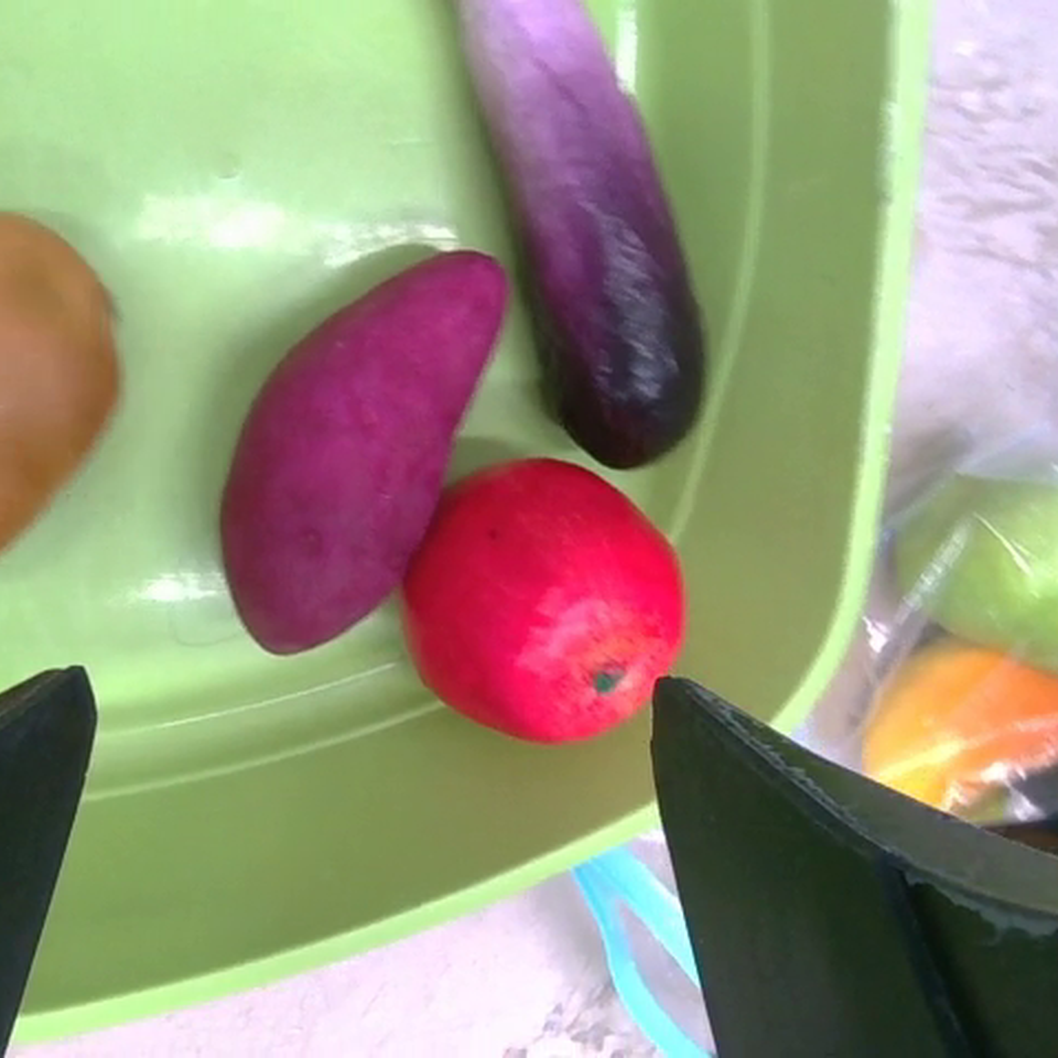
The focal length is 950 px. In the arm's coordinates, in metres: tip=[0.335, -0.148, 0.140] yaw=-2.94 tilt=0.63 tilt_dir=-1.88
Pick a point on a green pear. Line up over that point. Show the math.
Green pear: pixel (1017, 560)
Where the gripper would land: (259, 529)
Error right in the picture ≈ 0.239 m
Error up in the picture ≈ -0.029 m
Picture right, in the arm's axes = (cos(yaw), sin(yaw)) = (cos(-2.94), sin(-2.94)) = (-0.980, -0.200)
Picture up, in the arm's axes = (-sin(yaw), cos(yaw)) = (0.200, -0.980)
Move = error right * picture right + error up * picture up = 0.239 * (-0.980, -0.200) + (-0.029) * (0.200, -0.980) = (-0.240, -0.019) m
Target = tip + move = (0.335, -0.148) + (-0.240, -0.019) = (0.095, -0.167) m
Distance to move = sqrt((-0.240)^2 + (-0.019)^2) = 0.241 m
Lined up before moving (within 0.02 m)? 0.241 >= 0.02, so no
